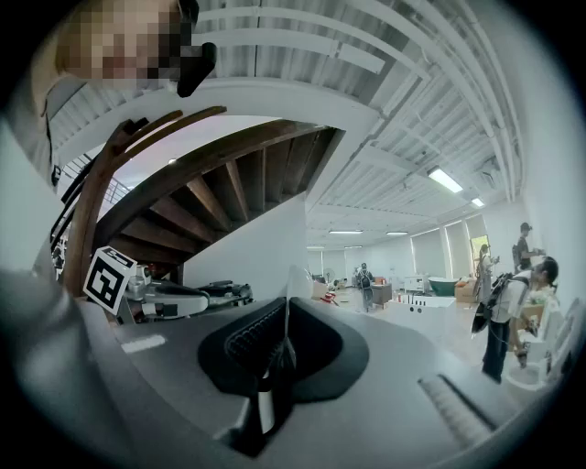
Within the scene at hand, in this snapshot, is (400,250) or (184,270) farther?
(400,250)

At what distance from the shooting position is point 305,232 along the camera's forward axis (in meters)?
2.137

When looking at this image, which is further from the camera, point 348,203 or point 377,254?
point 377,254

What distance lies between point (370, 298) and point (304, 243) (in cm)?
371.0

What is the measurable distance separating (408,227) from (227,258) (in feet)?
18.536

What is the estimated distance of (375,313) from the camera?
3287mm

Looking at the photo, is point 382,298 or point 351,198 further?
point 382,298

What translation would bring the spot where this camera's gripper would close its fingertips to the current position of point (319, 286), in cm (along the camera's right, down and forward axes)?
(41.6, 75.5, 179.3)

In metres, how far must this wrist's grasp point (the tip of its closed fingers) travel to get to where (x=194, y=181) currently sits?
1.012

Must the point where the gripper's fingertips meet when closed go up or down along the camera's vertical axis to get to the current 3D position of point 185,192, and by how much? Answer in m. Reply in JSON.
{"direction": "up", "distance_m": 0.315}

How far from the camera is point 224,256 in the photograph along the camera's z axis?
1758mm

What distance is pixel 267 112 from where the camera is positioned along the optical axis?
0.811 metres

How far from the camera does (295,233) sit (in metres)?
2.083

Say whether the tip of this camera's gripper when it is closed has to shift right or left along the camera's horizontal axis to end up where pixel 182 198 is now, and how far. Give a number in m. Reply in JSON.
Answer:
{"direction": "left", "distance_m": 0.807}

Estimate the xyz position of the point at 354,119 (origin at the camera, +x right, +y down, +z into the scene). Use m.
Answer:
(0.502, -0.870, 0.857)

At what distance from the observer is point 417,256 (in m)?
3.804

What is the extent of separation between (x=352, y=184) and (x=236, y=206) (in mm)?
1873

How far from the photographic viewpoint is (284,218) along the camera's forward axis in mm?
2077

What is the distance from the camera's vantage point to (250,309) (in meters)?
0.080

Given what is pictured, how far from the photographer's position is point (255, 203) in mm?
1739

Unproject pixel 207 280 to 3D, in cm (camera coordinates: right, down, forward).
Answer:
(-111.5, 67.4, 163.3)

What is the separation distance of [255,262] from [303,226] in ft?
2.934

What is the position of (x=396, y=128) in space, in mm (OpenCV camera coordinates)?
(1142, -1096, 1069)

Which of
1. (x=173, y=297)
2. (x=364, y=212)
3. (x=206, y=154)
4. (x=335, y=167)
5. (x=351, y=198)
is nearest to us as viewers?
(x=173, y=297)

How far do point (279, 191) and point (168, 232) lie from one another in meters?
1.338

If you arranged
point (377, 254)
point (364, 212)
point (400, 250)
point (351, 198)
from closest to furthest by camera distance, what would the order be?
point (351, 198) → point (364, 212) → point (400, 250) → point (377, 254)

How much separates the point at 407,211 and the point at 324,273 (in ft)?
11.888
